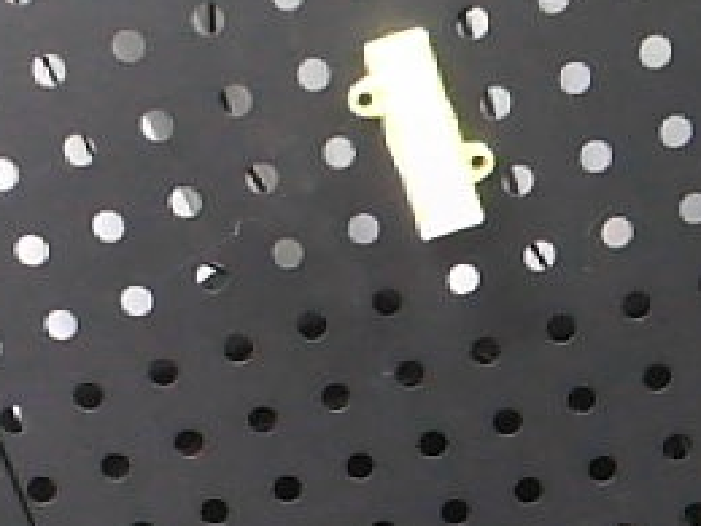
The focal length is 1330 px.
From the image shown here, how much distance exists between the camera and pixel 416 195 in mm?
240

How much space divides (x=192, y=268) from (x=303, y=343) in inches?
1.03

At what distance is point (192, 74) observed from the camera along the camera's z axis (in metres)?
0.250

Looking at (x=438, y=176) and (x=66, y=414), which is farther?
(x=66, y=414)

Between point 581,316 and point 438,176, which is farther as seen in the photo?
point 581,316

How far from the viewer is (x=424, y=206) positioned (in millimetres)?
241

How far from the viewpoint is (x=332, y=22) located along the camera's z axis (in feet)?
0.816

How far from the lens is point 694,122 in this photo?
0.254 metres

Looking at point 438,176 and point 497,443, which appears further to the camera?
point 497,443

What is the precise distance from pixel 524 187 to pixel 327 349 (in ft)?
0.164

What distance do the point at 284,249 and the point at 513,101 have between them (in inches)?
2.10

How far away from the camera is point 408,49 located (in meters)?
0.243

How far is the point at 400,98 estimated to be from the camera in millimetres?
239

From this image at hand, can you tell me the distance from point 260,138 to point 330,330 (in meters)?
0.040

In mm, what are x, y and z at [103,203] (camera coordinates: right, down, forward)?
(-47, -11, 254)

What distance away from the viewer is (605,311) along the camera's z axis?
26.2 centimetres

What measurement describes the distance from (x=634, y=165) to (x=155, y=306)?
0.096 metres

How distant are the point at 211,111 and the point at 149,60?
0.015 m

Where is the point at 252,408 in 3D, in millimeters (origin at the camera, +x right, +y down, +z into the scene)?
(-19, 29, 264)

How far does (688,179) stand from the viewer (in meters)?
0.256

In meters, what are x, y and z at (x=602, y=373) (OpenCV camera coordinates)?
(0.050, 0.022, 0.265)
